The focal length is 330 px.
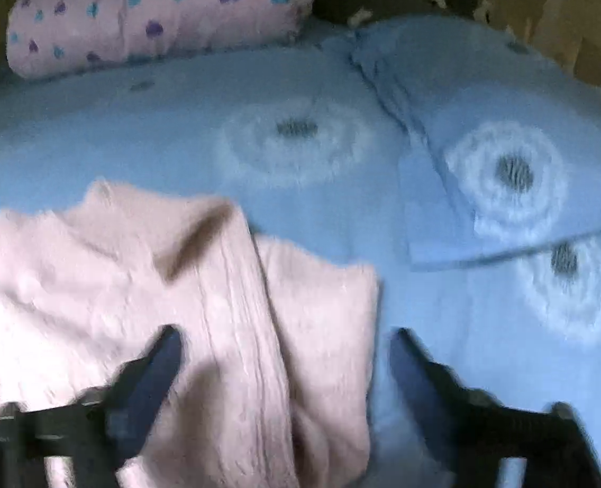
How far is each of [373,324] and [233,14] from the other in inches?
25.46

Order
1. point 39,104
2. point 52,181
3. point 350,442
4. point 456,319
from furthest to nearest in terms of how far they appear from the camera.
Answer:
1. point 39,104
2. point 52,181
3. point 456,319
4. point 350,442

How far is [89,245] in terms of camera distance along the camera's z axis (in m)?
0.211

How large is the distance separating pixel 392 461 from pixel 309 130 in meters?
0.319

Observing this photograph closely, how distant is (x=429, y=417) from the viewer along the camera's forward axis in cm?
7.9

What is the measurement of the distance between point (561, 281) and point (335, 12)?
1.003m

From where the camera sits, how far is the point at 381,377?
0.165m

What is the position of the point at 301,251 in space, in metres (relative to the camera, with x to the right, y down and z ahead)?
(0.001, 0.005, 0.215)

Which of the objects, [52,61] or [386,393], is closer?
[386,393]

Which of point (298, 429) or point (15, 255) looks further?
point (15, 255)

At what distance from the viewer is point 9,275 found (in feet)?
0.630

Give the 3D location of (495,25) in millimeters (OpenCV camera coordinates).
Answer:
(544, -596, 617)

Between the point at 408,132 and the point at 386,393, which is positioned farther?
the point at 408,132

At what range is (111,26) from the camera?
519 mm

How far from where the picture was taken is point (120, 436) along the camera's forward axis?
0.198ft

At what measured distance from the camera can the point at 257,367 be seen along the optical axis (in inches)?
6.08

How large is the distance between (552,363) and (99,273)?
0.319 meters

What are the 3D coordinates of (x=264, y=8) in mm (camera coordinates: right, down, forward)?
(-67, -474, 524)

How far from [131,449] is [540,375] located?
0.222 metres

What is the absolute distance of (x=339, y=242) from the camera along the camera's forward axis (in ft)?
0.770

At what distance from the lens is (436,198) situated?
0.831 feet

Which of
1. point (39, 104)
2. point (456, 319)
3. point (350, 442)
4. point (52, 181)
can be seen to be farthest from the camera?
point (39, 104)

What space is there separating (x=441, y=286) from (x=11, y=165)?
1.809ft
